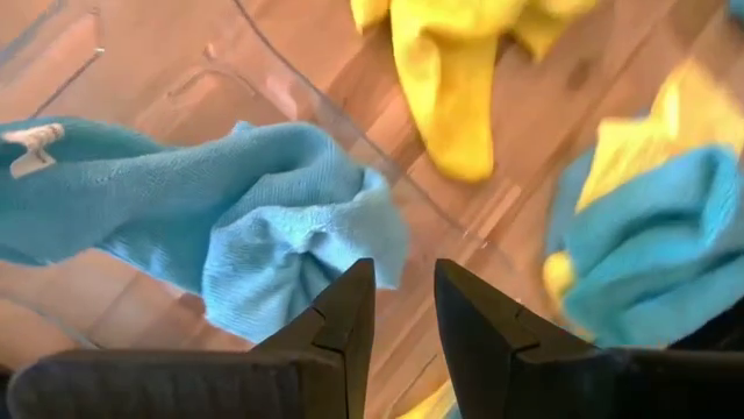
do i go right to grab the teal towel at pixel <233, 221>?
No.

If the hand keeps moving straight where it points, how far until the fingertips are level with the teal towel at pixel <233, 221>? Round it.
4 in in the pointing direction.

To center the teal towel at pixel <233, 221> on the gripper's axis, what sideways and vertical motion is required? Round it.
Go 4 in to the left and 1 in down.

